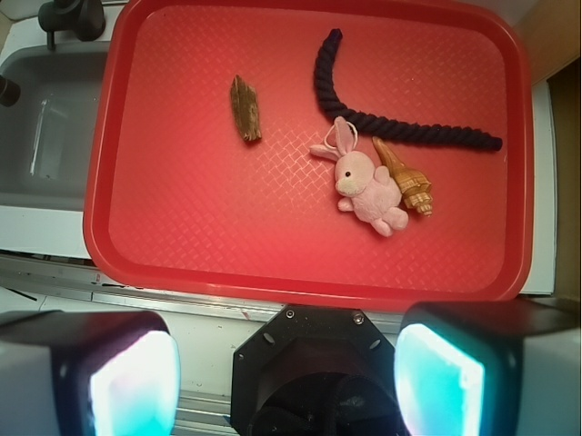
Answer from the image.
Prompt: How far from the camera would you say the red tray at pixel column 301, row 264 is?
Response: Around 0.281 metres.

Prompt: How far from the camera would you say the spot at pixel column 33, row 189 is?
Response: Around 0.311 metres.

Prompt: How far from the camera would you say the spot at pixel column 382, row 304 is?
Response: Around 0.262 metres.

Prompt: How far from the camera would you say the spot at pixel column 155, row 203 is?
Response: Around 0.290 metres.

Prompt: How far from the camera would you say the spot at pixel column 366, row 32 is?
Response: Around 0.292 metres.

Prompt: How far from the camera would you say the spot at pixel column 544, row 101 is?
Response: Around 0.281 metres.

